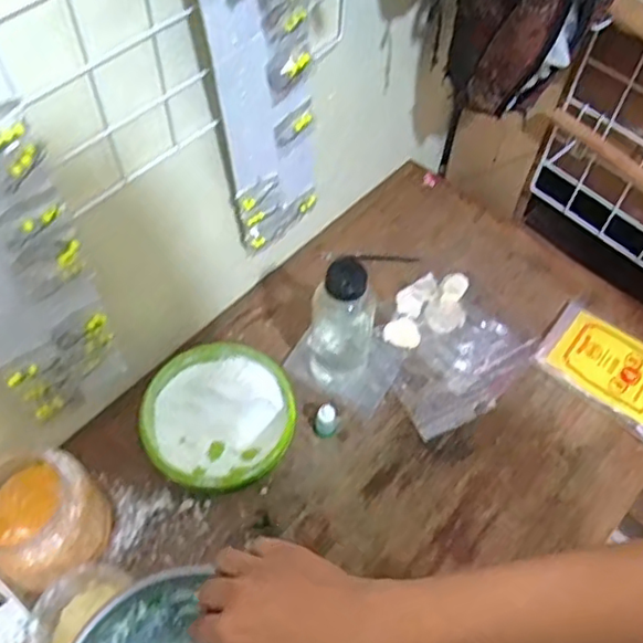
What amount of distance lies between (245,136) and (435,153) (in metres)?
0.467

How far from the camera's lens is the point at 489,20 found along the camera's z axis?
675 millimetres

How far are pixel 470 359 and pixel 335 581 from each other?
42.8 cm

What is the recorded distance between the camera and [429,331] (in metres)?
0.821

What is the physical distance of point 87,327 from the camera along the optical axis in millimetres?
585

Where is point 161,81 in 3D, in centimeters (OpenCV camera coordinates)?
(-12.6, -19.0, 53.3)

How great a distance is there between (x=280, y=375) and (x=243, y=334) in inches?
3.98

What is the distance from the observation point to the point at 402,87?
2.755ft

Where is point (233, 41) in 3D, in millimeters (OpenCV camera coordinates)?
(-68, -216, 518)

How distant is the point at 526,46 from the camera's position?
0.630 meters

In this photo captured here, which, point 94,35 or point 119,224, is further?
point 119,224

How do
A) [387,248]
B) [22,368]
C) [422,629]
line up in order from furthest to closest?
[387,248] > [22,368] > [422,629]

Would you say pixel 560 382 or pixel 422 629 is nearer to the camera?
pixel 422 629

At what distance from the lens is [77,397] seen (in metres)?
0.654

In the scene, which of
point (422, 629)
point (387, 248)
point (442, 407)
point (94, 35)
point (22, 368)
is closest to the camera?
point (422, 629)

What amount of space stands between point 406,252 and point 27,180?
1.766 feet

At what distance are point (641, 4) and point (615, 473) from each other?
48.5 centimetres

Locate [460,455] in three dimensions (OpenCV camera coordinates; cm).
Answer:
(15.5, 15.0, 75.0)

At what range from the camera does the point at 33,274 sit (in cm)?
49.8

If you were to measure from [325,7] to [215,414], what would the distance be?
423 millimetres

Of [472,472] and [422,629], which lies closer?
[422,629]

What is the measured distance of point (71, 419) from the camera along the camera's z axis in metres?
0.660

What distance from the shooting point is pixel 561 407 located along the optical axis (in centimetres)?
77.8
